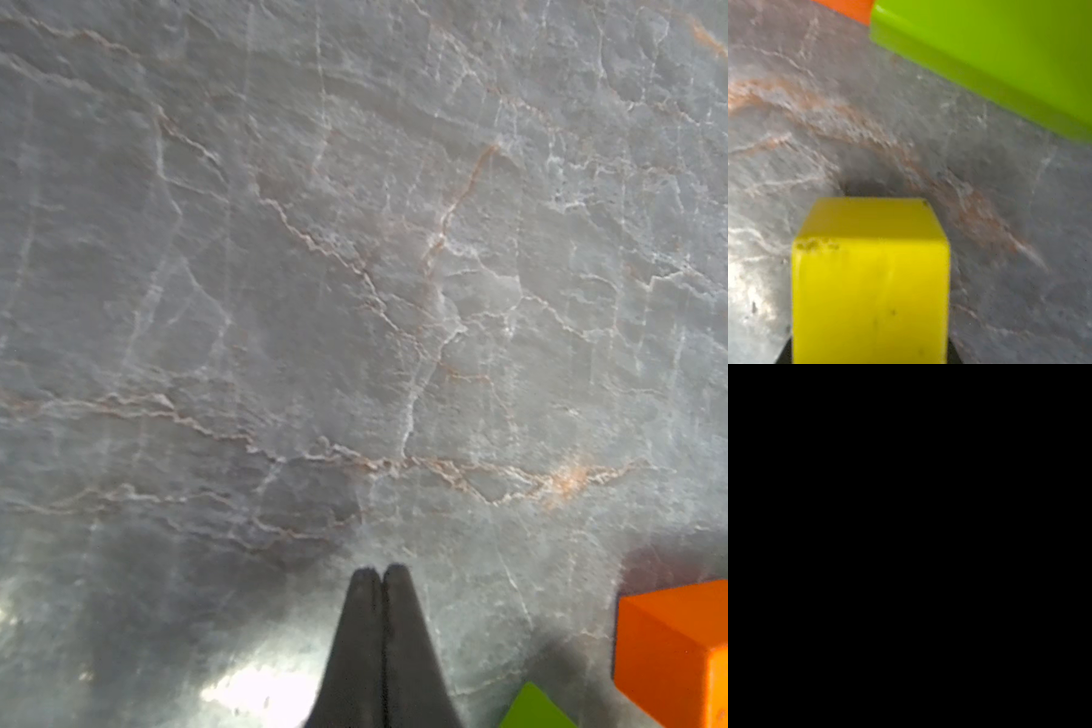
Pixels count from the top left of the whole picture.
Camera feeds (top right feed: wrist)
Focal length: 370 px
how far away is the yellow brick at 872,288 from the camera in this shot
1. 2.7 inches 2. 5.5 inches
1. 2.7 inches
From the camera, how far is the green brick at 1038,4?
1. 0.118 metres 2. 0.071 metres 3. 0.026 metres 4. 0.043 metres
2. 0.071 metres
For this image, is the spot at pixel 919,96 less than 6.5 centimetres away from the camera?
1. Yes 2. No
2. No
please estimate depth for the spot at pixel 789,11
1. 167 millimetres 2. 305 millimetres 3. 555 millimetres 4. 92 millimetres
4. 92 millimetres
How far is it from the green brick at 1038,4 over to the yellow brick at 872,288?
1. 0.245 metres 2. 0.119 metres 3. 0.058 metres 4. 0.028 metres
3. 0.058 metres
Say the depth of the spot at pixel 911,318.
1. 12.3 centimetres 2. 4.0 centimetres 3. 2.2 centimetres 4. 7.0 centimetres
4. 7.0 centimetres
